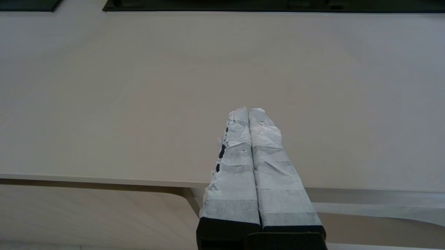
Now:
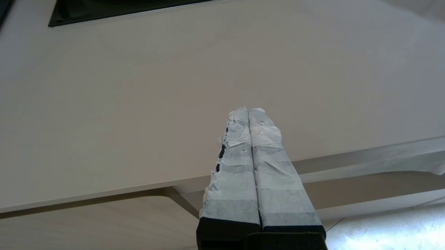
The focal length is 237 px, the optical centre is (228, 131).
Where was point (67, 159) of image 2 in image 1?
[96, 138]
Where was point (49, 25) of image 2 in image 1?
[103, 9]
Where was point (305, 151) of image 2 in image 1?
[337, 179]
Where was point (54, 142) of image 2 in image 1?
[86, 120]
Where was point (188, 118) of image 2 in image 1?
[221, 122]
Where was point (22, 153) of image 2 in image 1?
[54, 124]
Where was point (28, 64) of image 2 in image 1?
[77, 42]
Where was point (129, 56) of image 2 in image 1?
[172, 51]
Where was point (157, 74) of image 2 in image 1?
[197, 74]
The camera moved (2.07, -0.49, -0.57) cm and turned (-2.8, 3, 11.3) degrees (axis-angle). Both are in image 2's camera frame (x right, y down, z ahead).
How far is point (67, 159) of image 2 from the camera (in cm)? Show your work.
Same point in image 1: (96, 138)
Lens distortion: small
Corrected for the turn = (96, 138) rotated by (2.8, -3, -11.3) degrees = (83, 154)
Shift in x = 83 - 67 = 16 px
Pixels from centre = 83 - 228 = -145 px
Depth = (focal length × move right - pixels from centre × move ahead) / shift = (237 × 2.07 - (-145) × (-0.57)) / 16 = (490.59 - 82.65) / 16 = 407.94 / 16 = 25.5 cm
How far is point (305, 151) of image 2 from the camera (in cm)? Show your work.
Same point in image 1: (337, 179)
Lens distortion: small
Corrected for the turn = (337, 179) rotated by (2.8, -3, -11.3) degrees = (328, 146)
Shift in x = 328 - 305 = 23 px
Pixels from centre = 328 - 228 = 100 px
Depth = (focal length × move right - pixels from centre × move ahead) / shift = (237 × 2.07 - 100 × (-0.57)) / 23 = (490.59 - (-57)) / 23 = 547.59 / 23 = 23.8 cm
